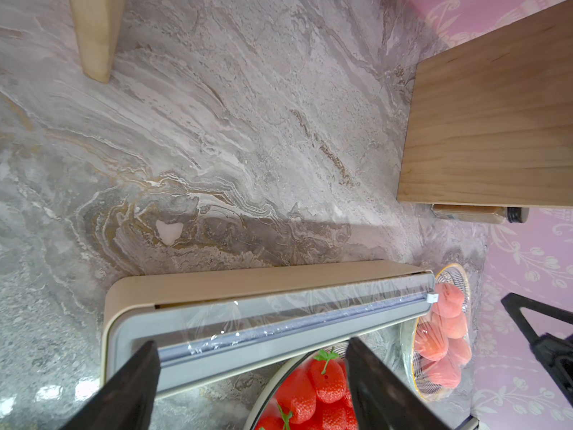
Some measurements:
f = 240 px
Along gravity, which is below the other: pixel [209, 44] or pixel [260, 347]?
pixel [209, 44]
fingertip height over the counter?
around 121 millimeters
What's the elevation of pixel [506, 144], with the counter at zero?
around 111 millimeters
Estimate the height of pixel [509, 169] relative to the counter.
around 116 millimeters
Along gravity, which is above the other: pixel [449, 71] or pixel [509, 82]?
pixel [509, 82]
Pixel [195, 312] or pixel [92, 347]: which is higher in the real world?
pixel [195, 312]
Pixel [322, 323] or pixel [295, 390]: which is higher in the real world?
pixel [322, 323]
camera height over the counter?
around 199 millimeters
